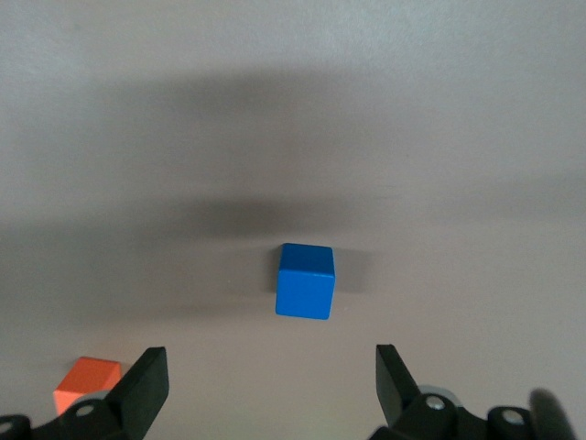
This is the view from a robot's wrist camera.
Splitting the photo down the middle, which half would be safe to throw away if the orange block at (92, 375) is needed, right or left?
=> Right
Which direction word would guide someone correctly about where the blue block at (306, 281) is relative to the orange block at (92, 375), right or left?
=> Right
